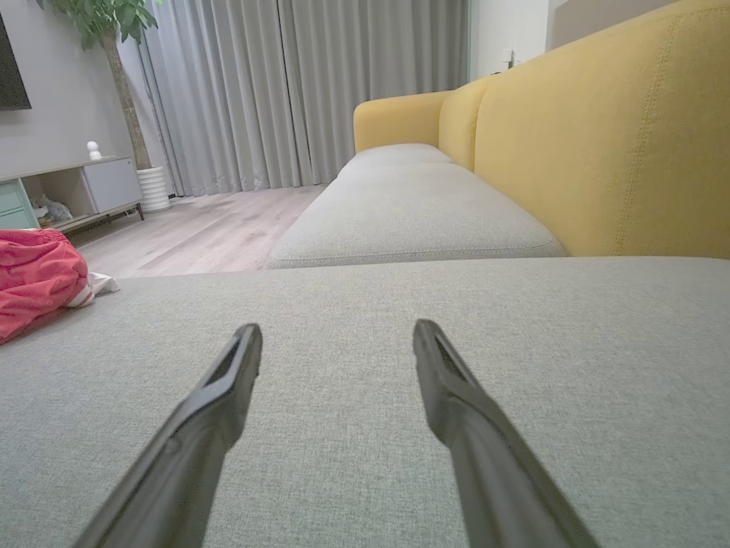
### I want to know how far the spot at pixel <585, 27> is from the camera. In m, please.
It's about 1.35 m away.

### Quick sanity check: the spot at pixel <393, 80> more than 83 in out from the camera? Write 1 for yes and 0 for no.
1

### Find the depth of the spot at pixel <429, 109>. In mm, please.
2749 mm or so.

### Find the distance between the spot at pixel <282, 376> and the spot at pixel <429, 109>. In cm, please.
~280 cm

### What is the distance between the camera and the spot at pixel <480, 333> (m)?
Maybe 0.31 m.

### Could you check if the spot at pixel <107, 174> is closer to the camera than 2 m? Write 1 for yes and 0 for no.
0

